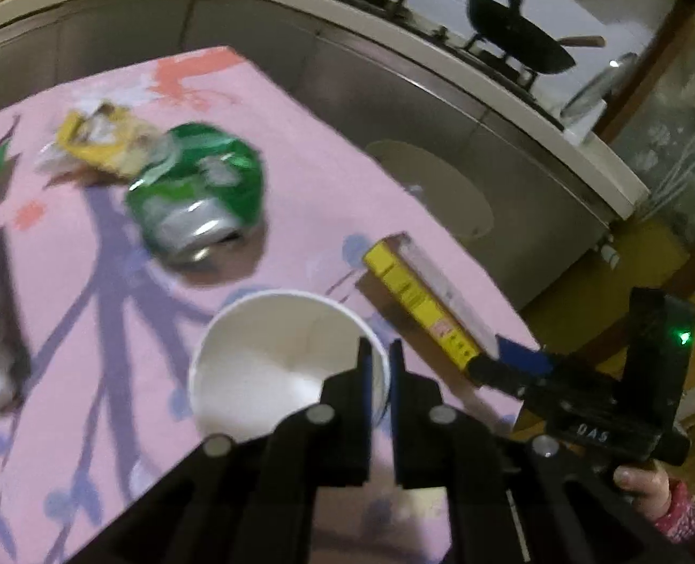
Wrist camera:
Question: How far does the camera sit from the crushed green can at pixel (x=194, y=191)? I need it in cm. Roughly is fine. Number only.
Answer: 16

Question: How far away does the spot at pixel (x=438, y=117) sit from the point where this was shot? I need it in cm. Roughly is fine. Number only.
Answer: 56

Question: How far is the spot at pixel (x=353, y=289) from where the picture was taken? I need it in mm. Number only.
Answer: 243

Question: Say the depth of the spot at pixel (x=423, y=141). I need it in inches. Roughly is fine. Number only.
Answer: 24

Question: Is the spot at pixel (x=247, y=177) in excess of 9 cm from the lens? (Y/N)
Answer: Y

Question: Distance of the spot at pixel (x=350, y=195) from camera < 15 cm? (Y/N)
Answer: N

